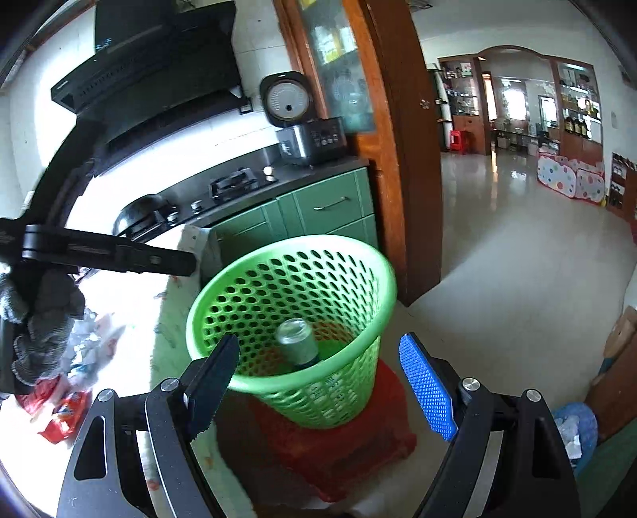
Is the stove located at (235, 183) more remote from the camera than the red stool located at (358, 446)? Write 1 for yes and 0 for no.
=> 1
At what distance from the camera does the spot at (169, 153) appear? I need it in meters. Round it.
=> The spot at (169, 153) sits about 1.00 meters away.
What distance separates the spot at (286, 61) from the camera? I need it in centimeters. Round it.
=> 100 centimeters from the camera.
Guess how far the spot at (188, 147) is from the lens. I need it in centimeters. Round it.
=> Somewhere near 103 centimeters.
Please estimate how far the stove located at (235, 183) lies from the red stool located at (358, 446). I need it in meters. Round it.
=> Somewhere around 1.02 meters.
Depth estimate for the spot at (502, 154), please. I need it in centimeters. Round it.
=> The camera is 359 centimeters from the spot at (502, 154).
